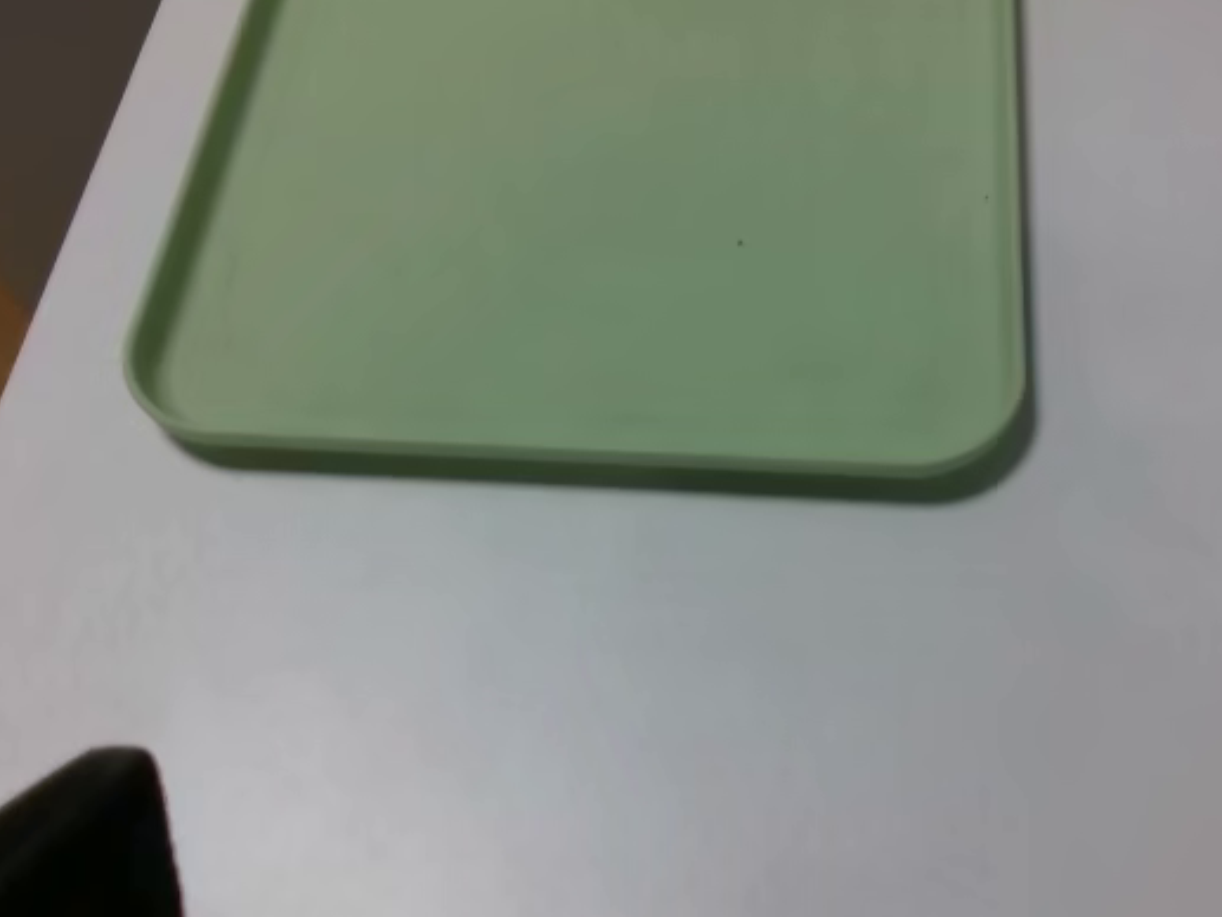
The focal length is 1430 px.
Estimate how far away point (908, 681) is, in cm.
37.3
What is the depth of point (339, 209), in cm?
46.5
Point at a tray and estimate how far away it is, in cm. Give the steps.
Pixel: (599, 192)
Edges: (180, 204), (1019, 204)
Apparent span = 1019 - 180 = 839 px
True span ≈ 26.4 cm
Distance = focal length * true span / apparent span = 1430 * 26.4 / 839 = 45.0 cm
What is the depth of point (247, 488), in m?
0.414
